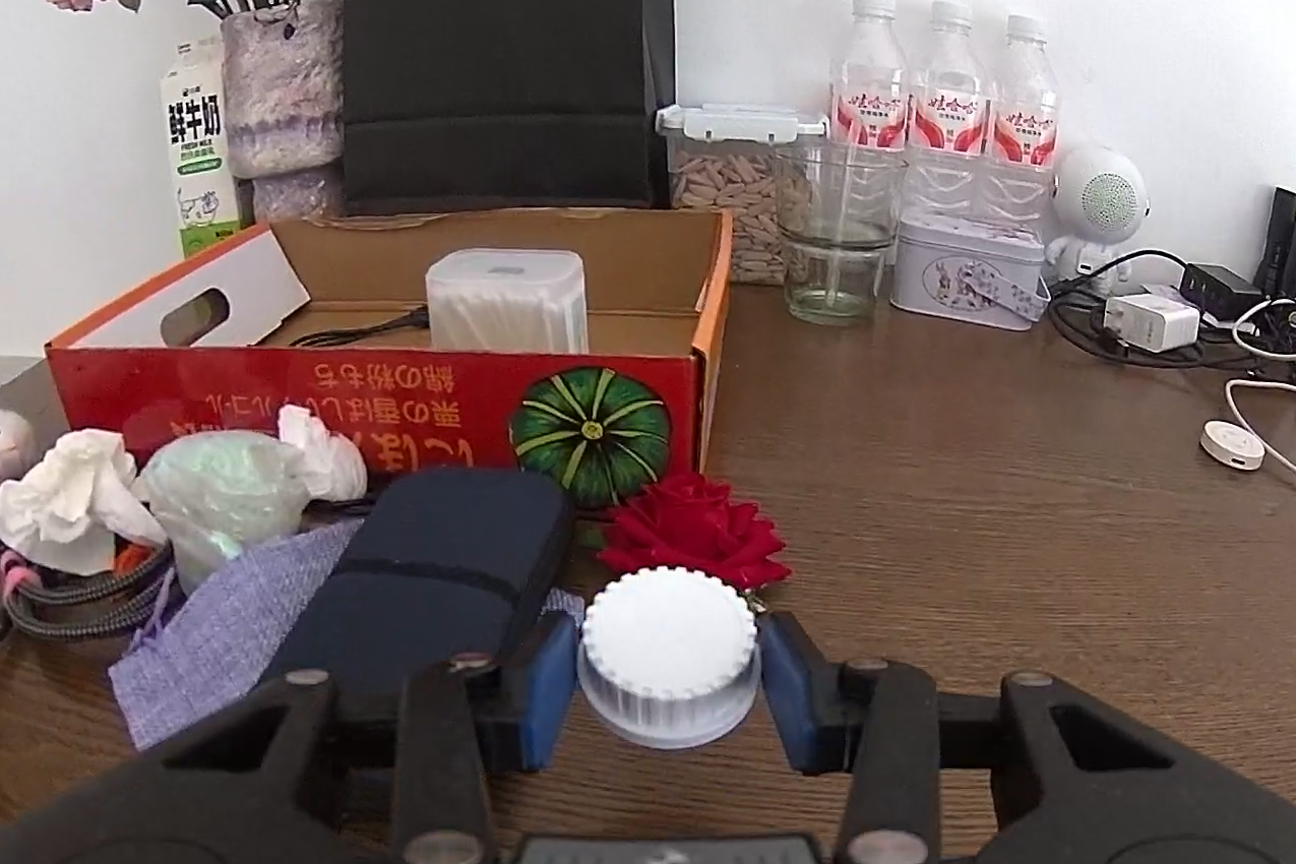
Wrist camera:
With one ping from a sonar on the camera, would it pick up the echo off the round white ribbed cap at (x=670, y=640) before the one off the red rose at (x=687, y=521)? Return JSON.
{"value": "yes"}
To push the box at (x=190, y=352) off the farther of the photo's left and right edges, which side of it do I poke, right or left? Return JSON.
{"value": "left"}
